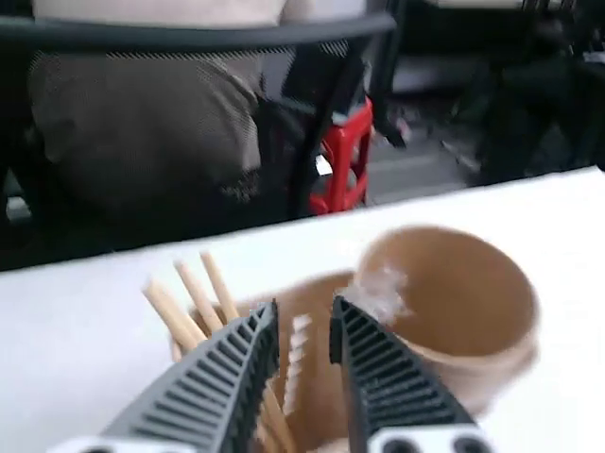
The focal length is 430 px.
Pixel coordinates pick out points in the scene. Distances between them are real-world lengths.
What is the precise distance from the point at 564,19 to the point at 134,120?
1736 mm

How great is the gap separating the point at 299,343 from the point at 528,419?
217 mm

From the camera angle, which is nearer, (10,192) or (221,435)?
(221,435)

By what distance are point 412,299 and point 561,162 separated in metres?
2.01

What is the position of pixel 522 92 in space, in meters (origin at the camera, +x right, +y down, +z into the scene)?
(0.808, -0.498, 1.581)

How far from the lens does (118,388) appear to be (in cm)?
32.1

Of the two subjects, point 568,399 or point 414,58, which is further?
point 414,58

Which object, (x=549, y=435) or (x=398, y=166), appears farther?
(x=398, y=166)

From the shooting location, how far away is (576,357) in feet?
1.22

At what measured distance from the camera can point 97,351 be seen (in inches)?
13.51

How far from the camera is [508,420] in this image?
1.061 feet

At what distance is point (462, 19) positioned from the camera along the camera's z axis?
2097 mm

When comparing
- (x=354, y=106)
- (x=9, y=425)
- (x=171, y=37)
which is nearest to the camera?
(x=9, y=425)

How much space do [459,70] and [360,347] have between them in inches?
98.56

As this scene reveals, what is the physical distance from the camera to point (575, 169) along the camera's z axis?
1.65 m

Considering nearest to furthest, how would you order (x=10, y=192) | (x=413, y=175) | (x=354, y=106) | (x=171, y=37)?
(x=171, y=37)
(x=10, y=192)
(x=354, y=106)
(x=413, y=175)

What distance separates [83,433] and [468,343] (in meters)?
0.26

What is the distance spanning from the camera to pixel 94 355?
34.0 centimetres

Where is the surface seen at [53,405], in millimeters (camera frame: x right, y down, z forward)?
(-180, 128, 308)

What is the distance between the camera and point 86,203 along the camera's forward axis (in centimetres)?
63.3

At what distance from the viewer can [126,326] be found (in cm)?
36.3

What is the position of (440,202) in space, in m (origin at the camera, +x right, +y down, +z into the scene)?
(0.170, -0.032, 0.532)

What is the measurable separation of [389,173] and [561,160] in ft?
2.52
